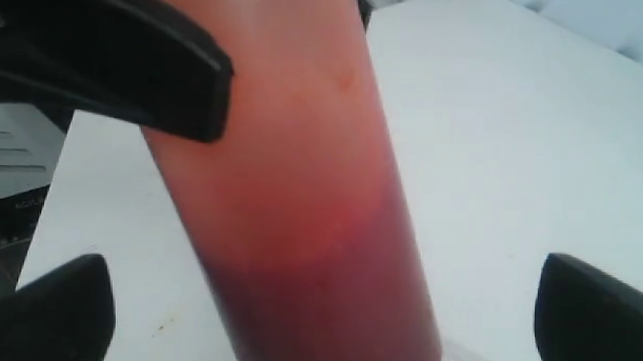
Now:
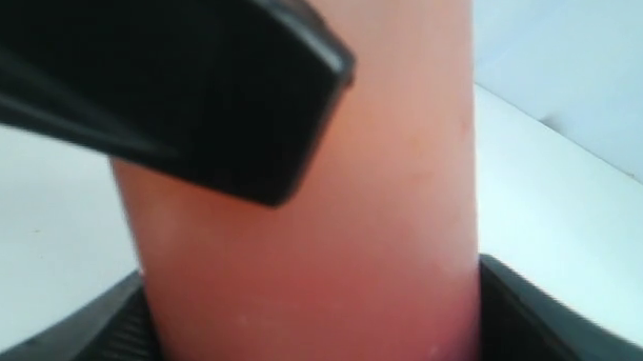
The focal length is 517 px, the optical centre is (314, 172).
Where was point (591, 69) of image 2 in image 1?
out of view
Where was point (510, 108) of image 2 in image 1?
[593, 47]
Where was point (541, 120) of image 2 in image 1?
[625, 55]
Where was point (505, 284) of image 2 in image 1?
on the gripper
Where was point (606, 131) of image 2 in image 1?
out of view
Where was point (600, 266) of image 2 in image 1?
out of view
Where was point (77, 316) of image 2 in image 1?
on the gripper
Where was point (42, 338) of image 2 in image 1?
on the gripper
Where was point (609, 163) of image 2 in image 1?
out of view
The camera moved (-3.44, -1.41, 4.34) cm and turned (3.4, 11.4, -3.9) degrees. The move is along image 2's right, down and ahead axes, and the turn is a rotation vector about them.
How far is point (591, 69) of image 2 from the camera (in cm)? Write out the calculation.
In image 1: out of view, so can't triangulate
Depth by eye ≈ 54.3 cm
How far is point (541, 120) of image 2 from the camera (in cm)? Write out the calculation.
In image 1: (625, 55)
Lens distortion: small
Without the rotation = (625, 55) rotated by (-3.4, -11.4, 3.9) degrees = (501, 112)
Disparity in x = 501 - 541 = -40 px
Pixels from centre = 501 - 314 = 187 px
Depth = (focal length · move right - pixels from centre · move ahead) / disparity = (517 · (-3.44) - 187 · 4.34) / (-40) = (-1778.48 - 811.58) / (-40) = -2590.06 / (-40) = 64.8 cm
